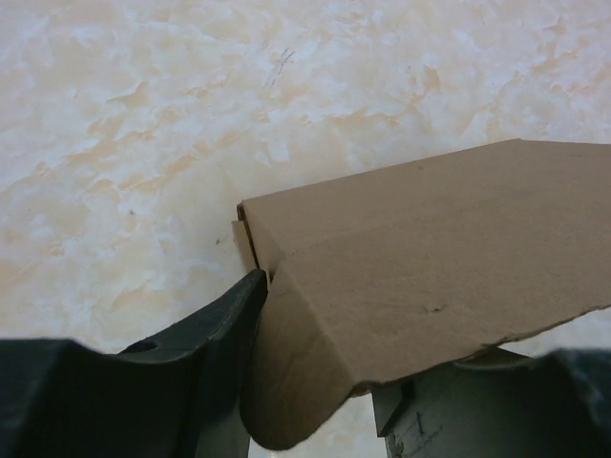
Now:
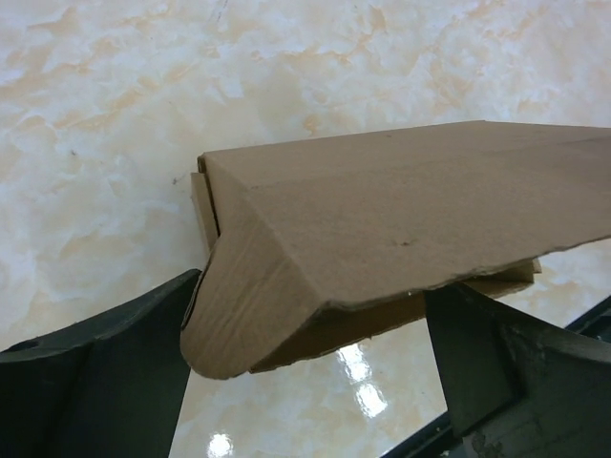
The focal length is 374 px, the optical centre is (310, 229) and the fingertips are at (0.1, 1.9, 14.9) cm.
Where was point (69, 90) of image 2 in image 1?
[134, 155]
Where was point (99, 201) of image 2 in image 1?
[149, 258]
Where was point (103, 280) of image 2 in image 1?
[145, 331]
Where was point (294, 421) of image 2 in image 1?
out of view
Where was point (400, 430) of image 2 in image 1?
out of view
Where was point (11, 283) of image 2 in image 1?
[69, 330]
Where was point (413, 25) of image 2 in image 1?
[470, 83]
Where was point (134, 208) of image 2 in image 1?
[179, 266]
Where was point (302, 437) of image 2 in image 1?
out of view
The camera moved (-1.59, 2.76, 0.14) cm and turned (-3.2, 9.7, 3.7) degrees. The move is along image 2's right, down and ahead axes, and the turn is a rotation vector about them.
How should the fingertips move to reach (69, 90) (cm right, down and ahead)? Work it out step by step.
Match in image 1: (134, 155)
Lens distortion: small
Without the rotation = (134, 155) rotated by (3.2, -9.7, -3.7) degrees = (40, 139)
Disparity in y = 139 - 90 = 49 px
Pixels from centre = 139 - 229 = -90 px
Depth = (focal length × move down - pixels from centre × move ahead) / disparity = (374 × 2.76 - (-90) × 0.14) / 49 = (1032.24 - (-12.6)) / 49 = 1044.84 / 49 = 21.3 cm
Right of the camera ≈ -14.0 cm
Down from the camera ≈ -8.0 cm
Offset = (right, down, depth) - fingertips = (-14.0, -8.0, 21.3) - (0.1, 1.9, 14.9) = (-14.1, -9.9, 6.4) cm
Would closing now pinch that exact spot? no
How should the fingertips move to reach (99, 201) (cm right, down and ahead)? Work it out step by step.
Match in image 1: (149, 258)
Lens distortion: small
Without the rotation = (149, 258) rotated by (3.2, -9.7, -3.7) degrees = (70, 252)
Disparity in y = 252 - 201 = 51 px
Pixels from centre = 252 - 229 = 23 px
Depth = (focal length × move down - pixels from centre × move ahead) / disparity = (374 × 2.76 - 23 × 0.14) / 51 = (1032.24 - 3.22) / 51 = 1029.02 / 51 = 20.2 cm
Right of the camera = (x - centre x) × depth / focal length = (99 - 310) × 20.2 / 374 = -11.4 cm
Down from the camera = (y - centre y) × depth / focal length = (201 - 229) × 20.2 / 374 = -1.5 cm
Offset = (right, down, depth) - fingertips = (-11.4, -1.5, 20.2) - (0.1, 1.9, 14.9) = (-11.5, -3.4, 5.3) cm
Would closing now pinch that exact spot? no
